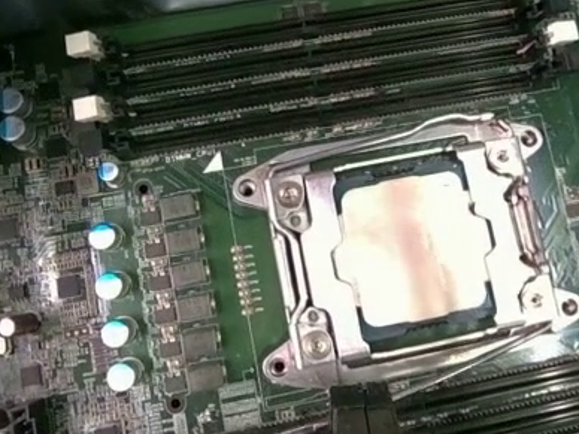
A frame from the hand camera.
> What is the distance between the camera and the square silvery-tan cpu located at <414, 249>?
18.0 cm
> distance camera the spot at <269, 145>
19.1 cm
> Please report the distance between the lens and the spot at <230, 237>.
18.8 cm
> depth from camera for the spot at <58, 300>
18.6 cm
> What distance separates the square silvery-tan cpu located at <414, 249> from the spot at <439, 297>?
1.6 cm
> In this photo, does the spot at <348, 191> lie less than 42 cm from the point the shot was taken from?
Yes
